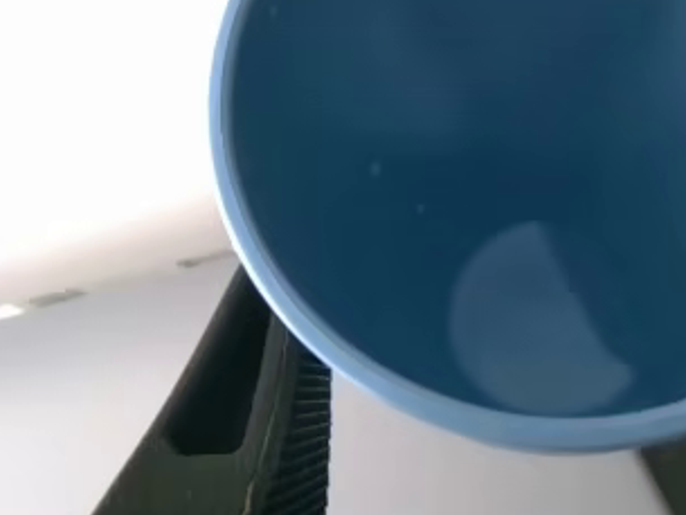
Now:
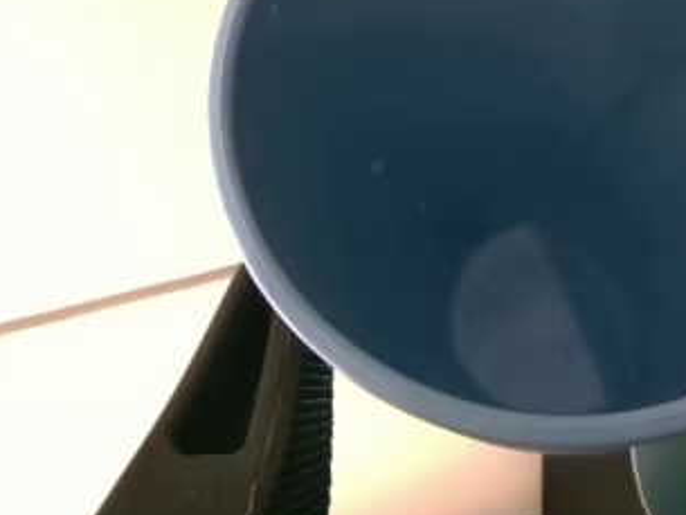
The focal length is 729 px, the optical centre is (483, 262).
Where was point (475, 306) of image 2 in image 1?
moved
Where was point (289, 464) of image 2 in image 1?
on the gripper
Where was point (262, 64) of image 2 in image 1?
on the gripper
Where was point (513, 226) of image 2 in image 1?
moved
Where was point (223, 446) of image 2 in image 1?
on the gripper
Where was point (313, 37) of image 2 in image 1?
on the gripper
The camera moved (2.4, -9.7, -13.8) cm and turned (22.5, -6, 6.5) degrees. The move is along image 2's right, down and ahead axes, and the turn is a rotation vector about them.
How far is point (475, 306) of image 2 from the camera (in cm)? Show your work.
In image 1: it moved, so can't triangulate
Estimated depth: about 15.2 cm
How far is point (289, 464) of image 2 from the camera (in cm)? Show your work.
In image 1: it moves with the camera, so can't triangulate
Estimated depth: about 8.2 cm
